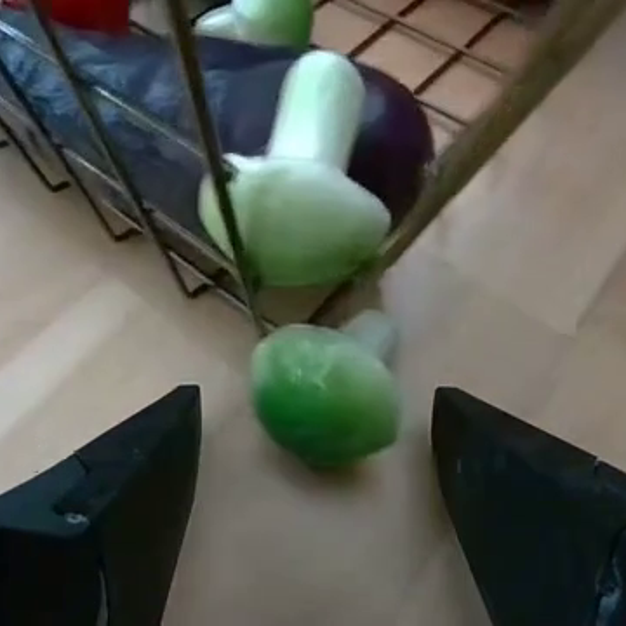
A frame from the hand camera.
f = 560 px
1. Turning the picture a quarter turn clockwise, is the eggplant located at (402, 129) then above or below the pale mushroom located at (296, 200)?
below
2. After rotating the image a quarter turn to the left, would the pale mushroom located at (296, 200) sit below or above the eggplant located at (402, 129)?
below
